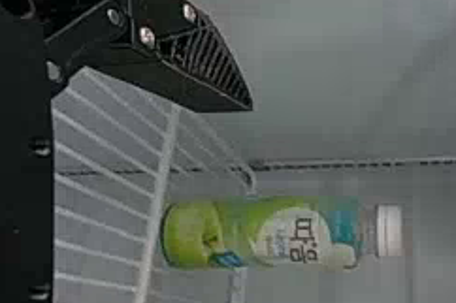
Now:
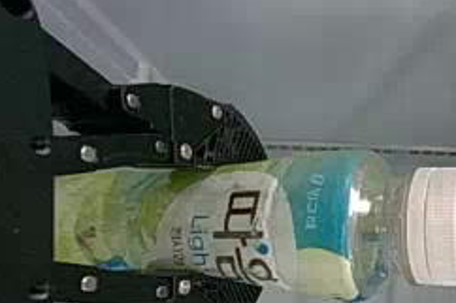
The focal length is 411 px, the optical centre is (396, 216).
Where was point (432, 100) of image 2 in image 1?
[437, 113]
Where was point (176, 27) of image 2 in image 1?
hidden
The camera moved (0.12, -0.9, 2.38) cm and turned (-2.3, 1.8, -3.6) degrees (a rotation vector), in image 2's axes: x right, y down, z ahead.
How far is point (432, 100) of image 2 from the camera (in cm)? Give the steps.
Same point in image 1: (437, 113)
Lens distortion: small
Without the rotation = (437, 113) rotated by (2.3, -1.8, 3.6) degrees = (431, 98)
Shift in y = 98 - 100 = -2 px, too small to triangulate
Depth by eye: about 34.3 cm
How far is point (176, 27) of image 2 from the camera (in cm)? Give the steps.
Same point in image 1: hidden, so can't triangulate
Depth by eye: about 26.6 cm
